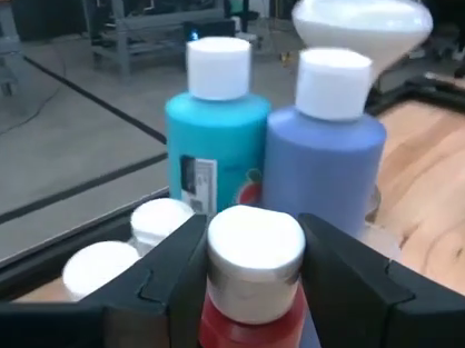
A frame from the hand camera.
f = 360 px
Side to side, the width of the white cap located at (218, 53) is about 3cm.
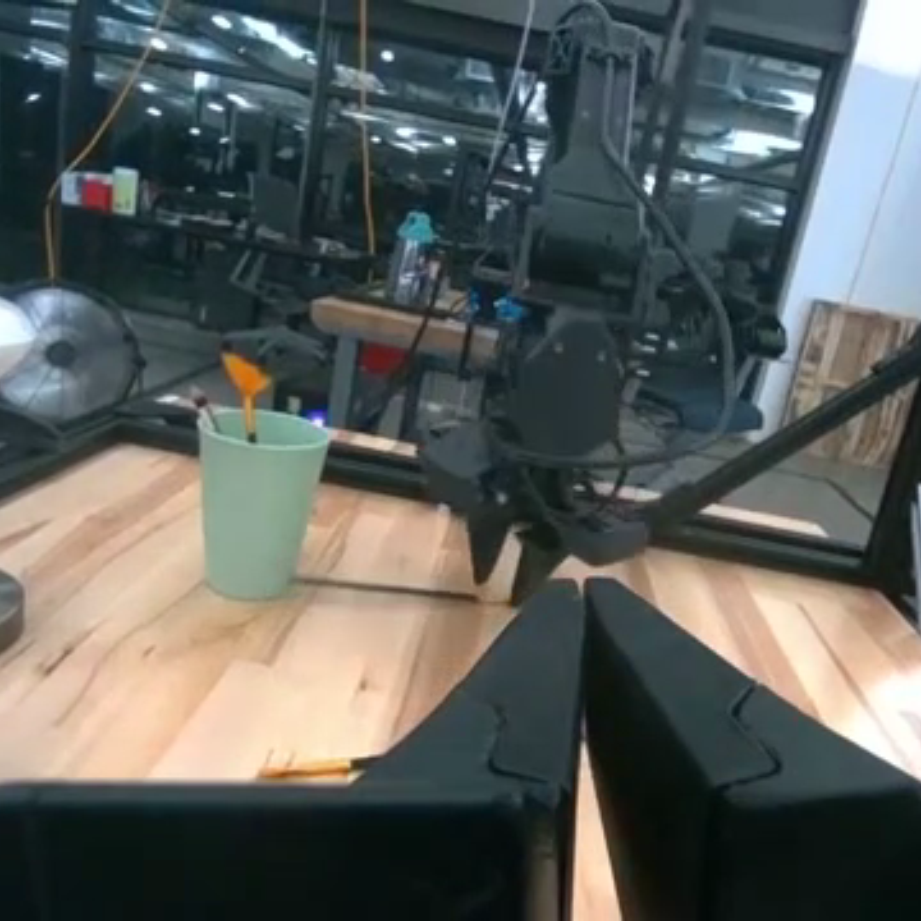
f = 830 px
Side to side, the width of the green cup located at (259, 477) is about 7cm.
